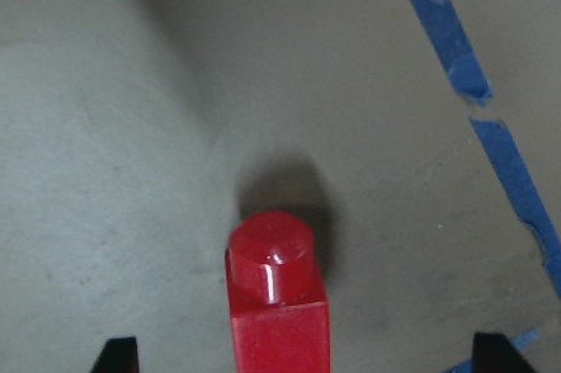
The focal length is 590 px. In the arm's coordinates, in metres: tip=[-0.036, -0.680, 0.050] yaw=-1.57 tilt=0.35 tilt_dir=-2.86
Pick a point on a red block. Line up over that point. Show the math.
Red block: pixel (278, 322)
Going straight down, the gripper lands at: (289, 295)
Error right in the picture ~ -0.004 m
Error up in the picture ~ -0.009 m
Picture right, in the arm's axes = (cos(yaw), sin(yaw)) = (cos(-1.57), sin(-1.57)) = (0.001, -1.000)
Picture up, in the arm's axes = (-sin(yaw), cos(yaw)) = (1.000, 0.001)
Move = error right * picture right + error up * picture up = -0.004 * (0.001, -1.000) + (-0.009) * (1.000, 0.001) = (-0.009, 0.004) m
Goal = tip + move = (-0.036, -0.680) + (-0.009, 0.004) = (-0.045, -0.676) m
Distance to move = sqrt((-0.009)**2 + 0.004**2) = 0.010 m
Lined up to begin with (within 0.02 m)? 0.010 < 0.02, so yes
